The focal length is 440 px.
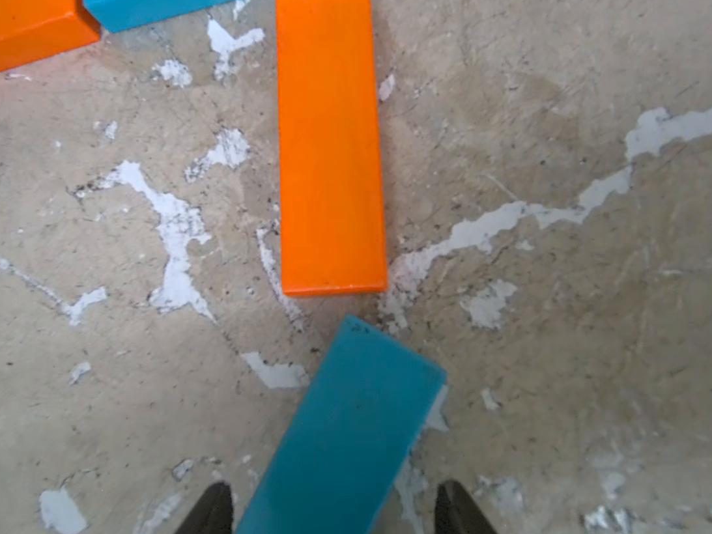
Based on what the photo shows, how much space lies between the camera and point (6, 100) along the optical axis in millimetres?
155

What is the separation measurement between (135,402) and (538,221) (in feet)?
0.43

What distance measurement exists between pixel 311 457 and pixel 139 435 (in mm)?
59

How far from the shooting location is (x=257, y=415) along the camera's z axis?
0.425 ft

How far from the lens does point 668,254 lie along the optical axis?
12.4 cm

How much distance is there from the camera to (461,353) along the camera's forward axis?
0.413 ft

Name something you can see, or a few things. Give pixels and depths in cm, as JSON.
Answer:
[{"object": "orange stem bar", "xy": [329, 133], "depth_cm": 12.4}, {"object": "straddled blue bar", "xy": [332, 478], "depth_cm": 11.1}]

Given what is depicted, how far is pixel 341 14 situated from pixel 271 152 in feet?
0.14

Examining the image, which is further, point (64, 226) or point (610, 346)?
point (64, 226)

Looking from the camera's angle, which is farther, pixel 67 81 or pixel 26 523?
pixel 67 81

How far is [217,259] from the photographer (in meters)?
0.14

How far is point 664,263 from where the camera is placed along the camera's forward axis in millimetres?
124

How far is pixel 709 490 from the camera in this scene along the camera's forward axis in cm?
11.5

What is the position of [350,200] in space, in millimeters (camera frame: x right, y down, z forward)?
(-2, -17, 121)

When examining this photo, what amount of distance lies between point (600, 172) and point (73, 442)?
176 millimetres

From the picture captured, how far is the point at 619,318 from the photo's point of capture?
12.3cm

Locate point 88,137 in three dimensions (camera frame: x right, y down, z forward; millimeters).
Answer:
(-95, -43, 149)
